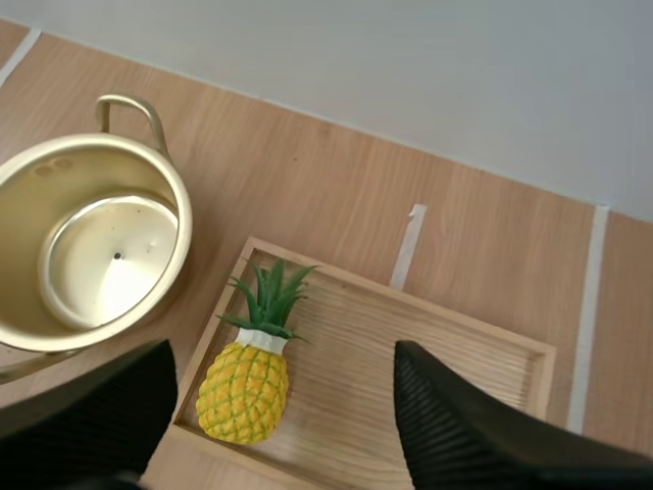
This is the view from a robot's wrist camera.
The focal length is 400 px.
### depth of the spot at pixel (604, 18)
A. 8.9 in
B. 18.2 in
A

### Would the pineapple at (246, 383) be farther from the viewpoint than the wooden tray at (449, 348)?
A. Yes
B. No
B

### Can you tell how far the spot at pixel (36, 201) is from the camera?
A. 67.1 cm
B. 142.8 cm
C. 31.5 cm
C

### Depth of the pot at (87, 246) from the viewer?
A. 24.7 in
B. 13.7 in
B

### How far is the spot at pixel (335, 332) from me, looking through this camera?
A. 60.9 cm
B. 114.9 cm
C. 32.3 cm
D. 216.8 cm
C

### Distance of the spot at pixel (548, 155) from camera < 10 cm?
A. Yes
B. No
B

